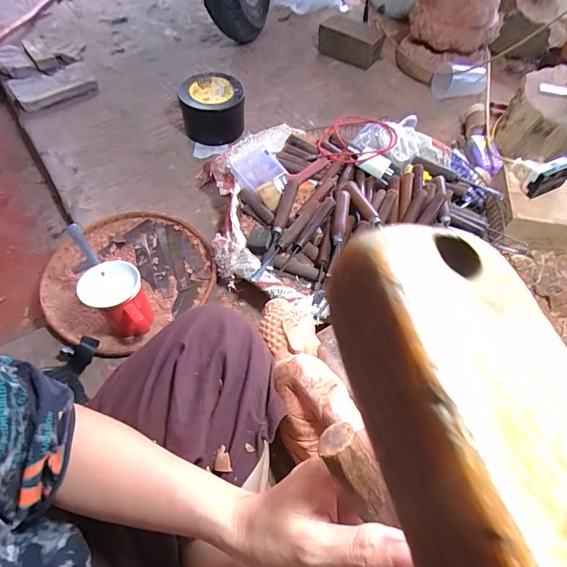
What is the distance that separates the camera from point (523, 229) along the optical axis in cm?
67.5

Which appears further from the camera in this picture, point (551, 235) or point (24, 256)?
point (24, 256)

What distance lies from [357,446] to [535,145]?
0.924 meters

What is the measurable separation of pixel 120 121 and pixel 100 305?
2.420 feet

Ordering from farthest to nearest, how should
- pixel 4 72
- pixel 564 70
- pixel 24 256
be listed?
pixel 4 72
pixel 564 70
pixel 24 256

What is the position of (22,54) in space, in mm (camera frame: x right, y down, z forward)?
(-834, -719, 1226)

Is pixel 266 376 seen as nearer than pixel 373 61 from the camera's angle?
Yes

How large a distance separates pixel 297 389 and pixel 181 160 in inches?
29.27

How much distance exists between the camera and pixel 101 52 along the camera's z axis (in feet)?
4.454

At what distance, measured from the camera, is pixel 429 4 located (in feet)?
3.549

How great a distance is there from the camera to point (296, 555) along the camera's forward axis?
0.588 feet

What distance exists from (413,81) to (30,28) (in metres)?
1.377

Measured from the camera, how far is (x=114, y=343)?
0.595 meters

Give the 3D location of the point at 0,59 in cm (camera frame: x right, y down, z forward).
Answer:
(-88.1, -68.7, 119.5)

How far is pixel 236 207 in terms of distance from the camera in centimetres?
69.1

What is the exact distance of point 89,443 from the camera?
281 mm

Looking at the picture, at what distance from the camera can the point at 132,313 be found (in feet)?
1.798

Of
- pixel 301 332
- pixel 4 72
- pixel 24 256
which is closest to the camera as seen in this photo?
pixel 301 332

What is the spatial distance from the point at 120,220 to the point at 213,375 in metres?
0.552

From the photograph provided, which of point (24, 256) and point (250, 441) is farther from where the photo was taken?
point (24, 256)

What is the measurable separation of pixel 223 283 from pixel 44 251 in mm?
437

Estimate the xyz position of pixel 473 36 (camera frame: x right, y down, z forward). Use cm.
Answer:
(50.9, -65.8, 104.8)

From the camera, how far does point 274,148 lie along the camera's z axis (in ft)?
2.563
